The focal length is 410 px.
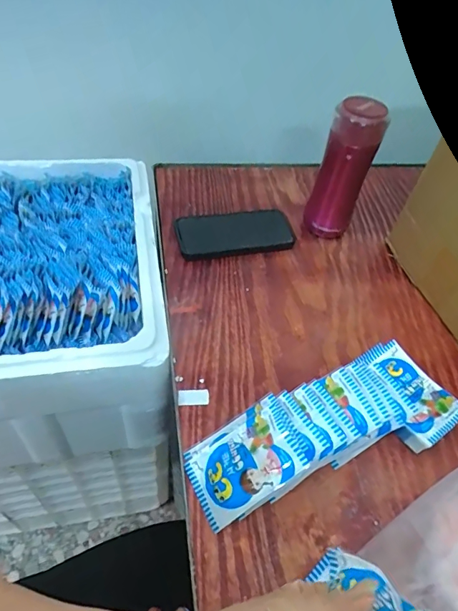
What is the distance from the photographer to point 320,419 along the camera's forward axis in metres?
0.391

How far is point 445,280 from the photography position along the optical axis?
20.02 inches

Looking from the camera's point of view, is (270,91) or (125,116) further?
(270,91)

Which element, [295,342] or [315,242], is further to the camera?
[315,242]

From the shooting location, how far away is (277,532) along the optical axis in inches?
14.30

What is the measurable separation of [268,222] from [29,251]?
13.45 inches

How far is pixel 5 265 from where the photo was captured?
556 mm

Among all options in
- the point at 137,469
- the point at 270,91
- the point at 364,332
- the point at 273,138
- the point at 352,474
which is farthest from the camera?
the point at 273,138

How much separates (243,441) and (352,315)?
0.790 ft

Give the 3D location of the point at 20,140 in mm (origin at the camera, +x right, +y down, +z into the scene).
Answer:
(-289, -229, 575)

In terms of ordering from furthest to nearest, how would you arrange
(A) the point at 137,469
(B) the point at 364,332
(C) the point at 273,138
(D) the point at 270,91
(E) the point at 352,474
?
(C) the point at 273,138 → (D) the point at 270,91 → (A) the point at 137,469 → (B) the point at 364,332 → (E) the point at 352,474

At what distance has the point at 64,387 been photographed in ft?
1.463

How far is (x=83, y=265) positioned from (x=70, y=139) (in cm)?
20.4

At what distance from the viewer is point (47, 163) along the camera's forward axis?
0.673 metres

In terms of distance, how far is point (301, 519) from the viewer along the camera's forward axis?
1.220ft

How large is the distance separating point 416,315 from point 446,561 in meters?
0.297

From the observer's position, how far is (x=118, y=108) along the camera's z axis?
0.583 meters

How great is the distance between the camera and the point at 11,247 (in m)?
0.580

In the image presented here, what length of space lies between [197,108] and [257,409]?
567mm

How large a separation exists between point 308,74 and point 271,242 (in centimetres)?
46.3

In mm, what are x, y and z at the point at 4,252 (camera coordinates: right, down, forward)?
(-309, -73, 570)

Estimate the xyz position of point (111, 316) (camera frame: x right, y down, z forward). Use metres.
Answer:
(-0.163, 0.015, 0.573)

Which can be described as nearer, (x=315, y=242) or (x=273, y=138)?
(x=315, y=242)
